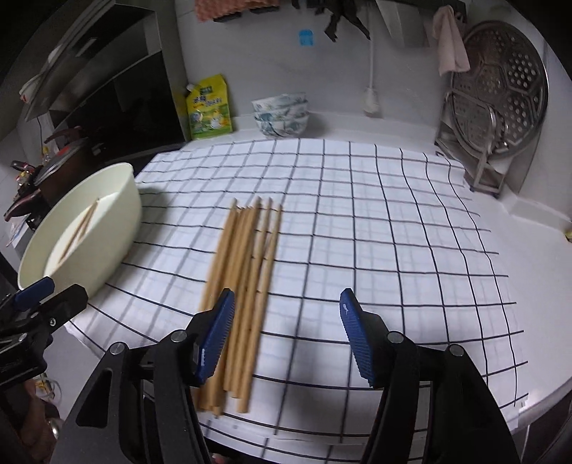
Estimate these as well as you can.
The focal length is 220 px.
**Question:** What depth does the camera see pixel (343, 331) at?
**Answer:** around 0.172 meters

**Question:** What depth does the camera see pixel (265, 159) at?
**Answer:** around 0.378 meters

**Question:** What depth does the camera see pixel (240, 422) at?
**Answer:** around 0.123 meters

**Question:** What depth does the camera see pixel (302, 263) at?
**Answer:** around 0.224 meters

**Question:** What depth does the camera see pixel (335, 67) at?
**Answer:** around 0.379 meters

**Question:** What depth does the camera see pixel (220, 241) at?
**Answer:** around 0.250 meters

